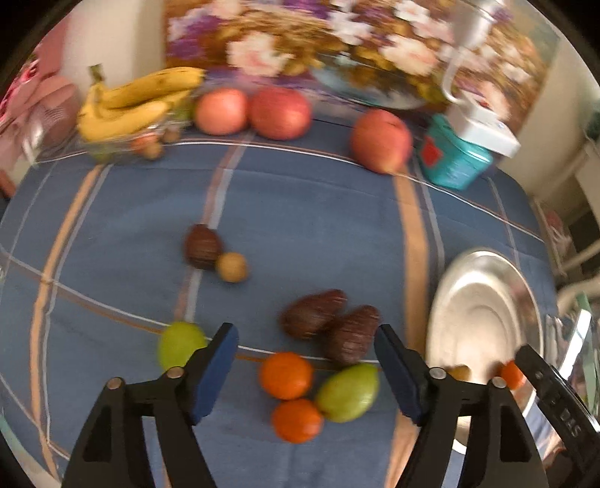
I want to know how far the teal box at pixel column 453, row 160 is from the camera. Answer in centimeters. 22.8 cm
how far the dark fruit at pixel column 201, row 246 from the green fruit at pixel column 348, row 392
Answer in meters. 0.156 m
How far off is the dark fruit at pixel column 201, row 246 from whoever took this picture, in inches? 6.7 in
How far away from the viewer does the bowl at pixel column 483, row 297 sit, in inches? 8.5 in
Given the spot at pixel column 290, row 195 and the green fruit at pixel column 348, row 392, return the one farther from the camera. the spot at pixel column 290, row 195
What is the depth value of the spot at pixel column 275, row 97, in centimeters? 22.0 cm
